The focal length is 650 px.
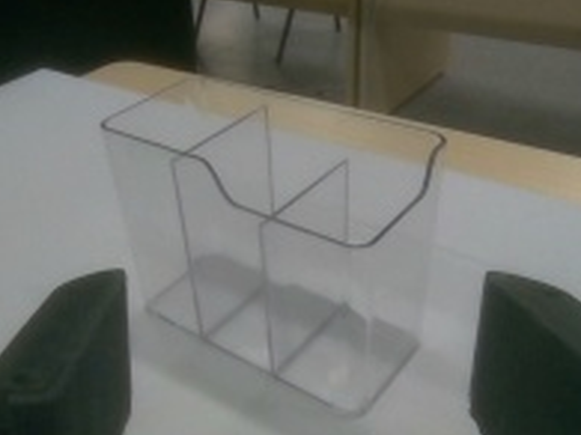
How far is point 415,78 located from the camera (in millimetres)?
2125

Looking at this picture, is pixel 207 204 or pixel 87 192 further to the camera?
pixel 87 192

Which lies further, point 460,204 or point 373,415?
point 460,204

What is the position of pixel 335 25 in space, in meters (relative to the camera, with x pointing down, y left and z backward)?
(-0.766, -0.174, -2.689)

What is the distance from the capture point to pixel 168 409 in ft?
0.872

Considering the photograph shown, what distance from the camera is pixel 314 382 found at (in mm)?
264

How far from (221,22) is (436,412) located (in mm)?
2713

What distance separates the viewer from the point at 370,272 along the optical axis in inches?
8.65

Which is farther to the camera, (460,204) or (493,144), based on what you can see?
(493,144)

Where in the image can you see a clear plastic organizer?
[284,248]

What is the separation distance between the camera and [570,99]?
6.971ft

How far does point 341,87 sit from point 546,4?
0.760 m

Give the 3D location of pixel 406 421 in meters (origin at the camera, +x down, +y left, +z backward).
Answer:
(0.082, -0.047, -0.259)

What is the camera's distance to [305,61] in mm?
2393

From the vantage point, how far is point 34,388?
64mm

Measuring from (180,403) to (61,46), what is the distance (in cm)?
98.5

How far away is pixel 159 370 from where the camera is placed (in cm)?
28.5

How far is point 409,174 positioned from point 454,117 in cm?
185.6
